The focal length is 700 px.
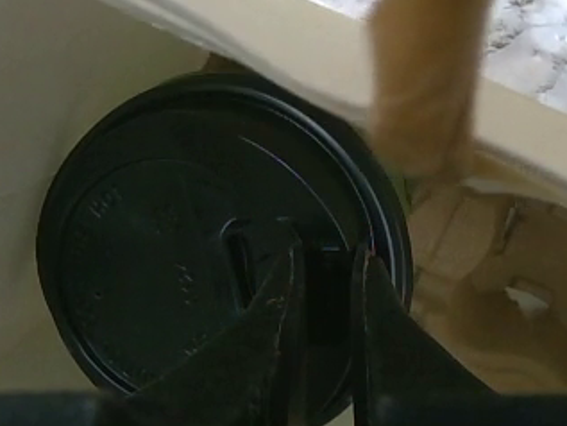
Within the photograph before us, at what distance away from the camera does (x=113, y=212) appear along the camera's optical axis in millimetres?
163

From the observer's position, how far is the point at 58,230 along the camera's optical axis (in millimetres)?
165

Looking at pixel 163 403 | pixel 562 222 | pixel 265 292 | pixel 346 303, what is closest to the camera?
pixel 163 403

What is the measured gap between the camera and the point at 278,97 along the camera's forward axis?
0.509 ft

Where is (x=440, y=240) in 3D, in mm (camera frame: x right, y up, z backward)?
(64, -11, -279)

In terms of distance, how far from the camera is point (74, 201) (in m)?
0.163

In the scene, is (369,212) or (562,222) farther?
(562,222)

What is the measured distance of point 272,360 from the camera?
9.2cm

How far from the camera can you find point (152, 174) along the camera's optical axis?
15.8 cm

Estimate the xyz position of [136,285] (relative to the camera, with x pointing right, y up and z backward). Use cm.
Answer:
(-3.3, -1.6, -16.6)

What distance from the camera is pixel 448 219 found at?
0.917ft

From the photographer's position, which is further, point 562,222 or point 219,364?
point 562,222

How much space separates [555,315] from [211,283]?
0.186 m

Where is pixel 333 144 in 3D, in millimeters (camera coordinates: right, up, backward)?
(11, 15, -154)

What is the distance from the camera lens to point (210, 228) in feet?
0.516

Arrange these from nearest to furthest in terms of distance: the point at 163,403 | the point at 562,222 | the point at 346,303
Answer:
the point at 163,403 → the point at 346,303 → the point at 562,222

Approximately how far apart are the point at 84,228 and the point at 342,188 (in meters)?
0.060

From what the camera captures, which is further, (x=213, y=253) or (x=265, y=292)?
(x=213, y=253)

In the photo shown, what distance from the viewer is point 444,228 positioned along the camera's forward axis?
279mm

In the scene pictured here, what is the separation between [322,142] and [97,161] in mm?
50

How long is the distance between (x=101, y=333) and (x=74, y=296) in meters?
0.011

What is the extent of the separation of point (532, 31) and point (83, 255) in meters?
0.205

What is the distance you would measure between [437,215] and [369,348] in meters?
0.192
